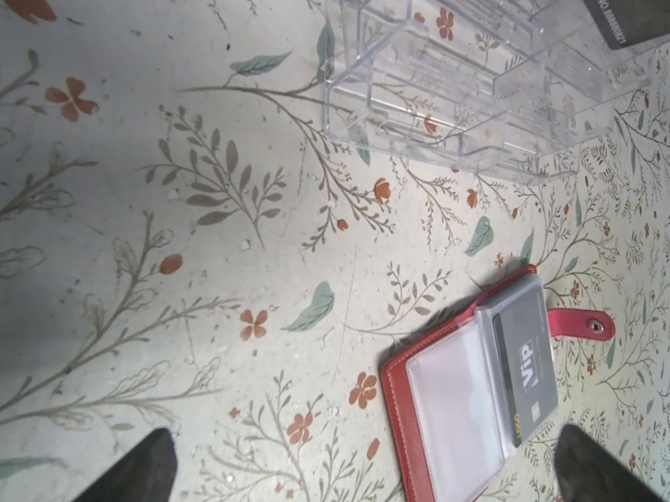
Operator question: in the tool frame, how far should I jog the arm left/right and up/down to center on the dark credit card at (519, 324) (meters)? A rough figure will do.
Right 0.10 m, down 0.07 m.
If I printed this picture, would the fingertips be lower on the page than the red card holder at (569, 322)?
Yes.
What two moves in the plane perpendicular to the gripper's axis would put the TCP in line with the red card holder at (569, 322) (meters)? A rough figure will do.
Right 0.16 m, down 0.10 m.
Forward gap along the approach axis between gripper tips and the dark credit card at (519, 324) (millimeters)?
130 mm.
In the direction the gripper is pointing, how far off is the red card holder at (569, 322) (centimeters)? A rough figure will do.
17 cm.
